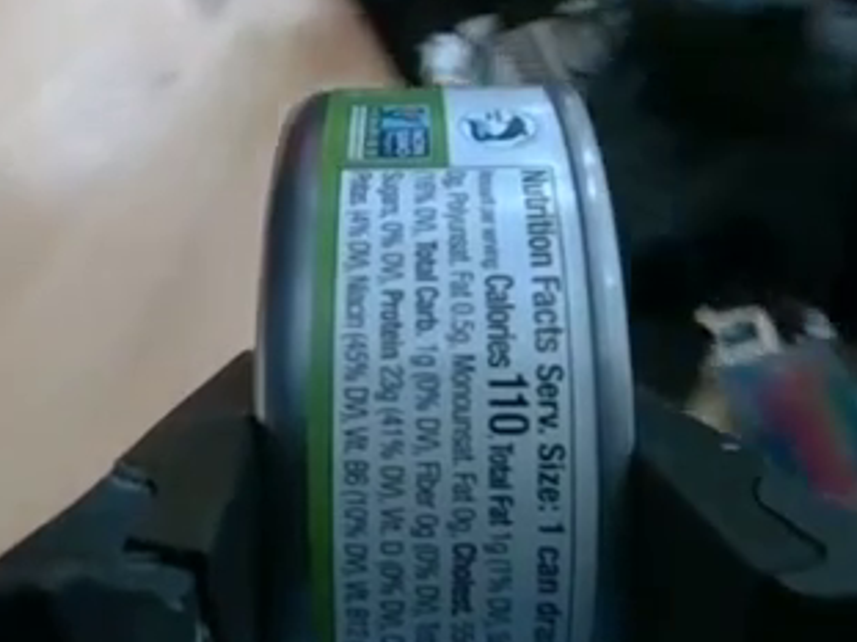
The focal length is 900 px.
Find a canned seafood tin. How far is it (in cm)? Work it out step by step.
Position in the image: (442, 345)
Opposite edges: (263, 415), (632, 411)
Apparent size = sqrt((632 - 263)**2 + (415 - 411)**2) = 369 px
Actual size ~ 3.3 cm
Depth = focal length * actual size / apparent size = 900 * 3.3 / 369 = 8.0 cm
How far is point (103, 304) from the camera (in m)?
0.334
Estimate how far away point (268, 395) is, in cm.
8.3
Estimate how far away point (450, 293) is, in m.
0.082
